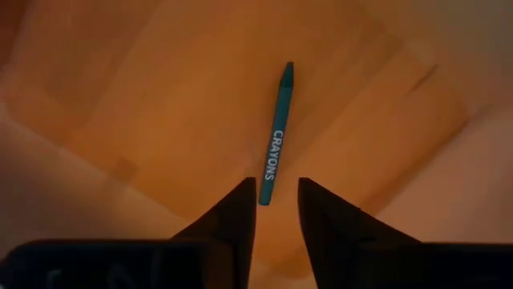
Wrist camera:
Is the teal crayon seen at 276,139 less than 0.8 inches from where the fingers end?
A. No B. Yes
A

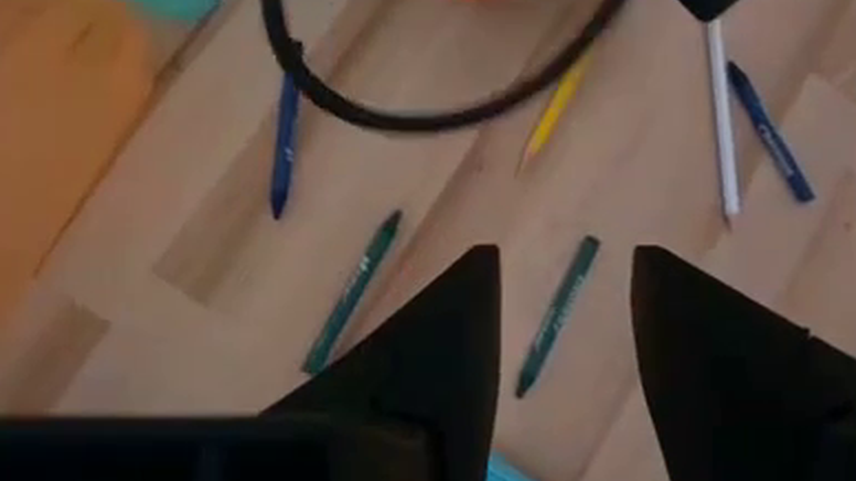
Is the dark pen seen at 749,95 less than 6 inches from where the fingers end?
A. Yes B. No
B

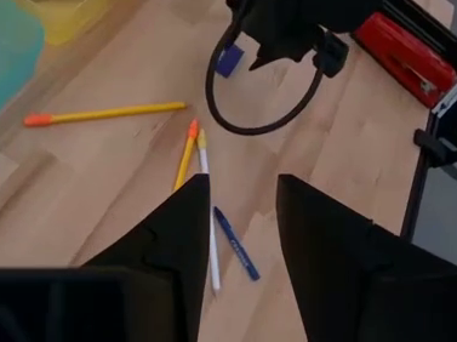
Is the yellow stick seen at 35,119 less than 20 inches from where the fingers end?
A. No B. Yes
B

